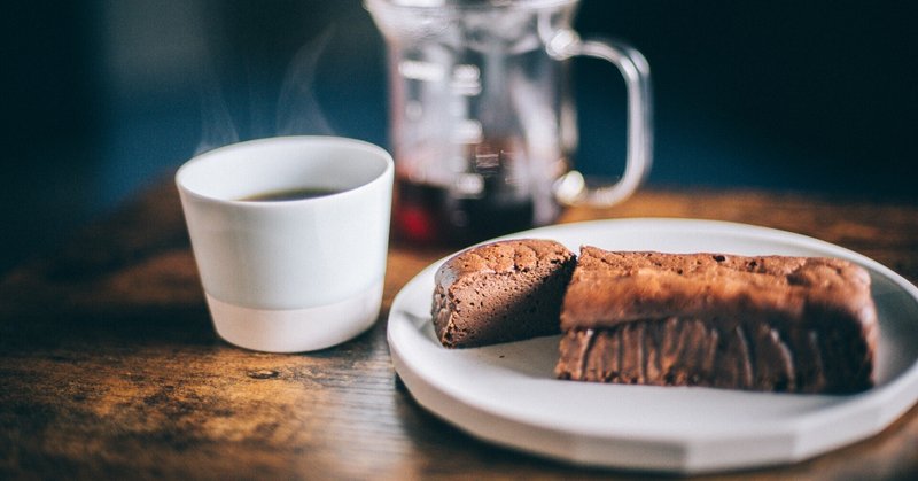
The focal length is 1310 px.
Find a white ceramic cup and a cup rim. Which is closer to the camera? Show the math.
White ceramic cup: at (290, 240), depth ≈ 49.1 cm
Cup rim: at (275, 140), depth ≈ 56.3 cm
Compare the depths: 49.1 < 56.3
Closer to the camera: white ceramic cup
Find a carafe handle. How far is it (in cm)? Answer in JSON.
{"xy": [635, 118], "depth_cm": 62.0}
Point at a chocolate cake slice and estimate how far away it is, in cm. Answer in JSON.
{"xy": [718, 323], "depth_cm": 45.2}
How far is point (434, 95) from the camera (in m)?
0.61
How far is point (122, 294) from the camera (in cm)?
57.8
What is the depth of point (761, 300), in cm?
44.8
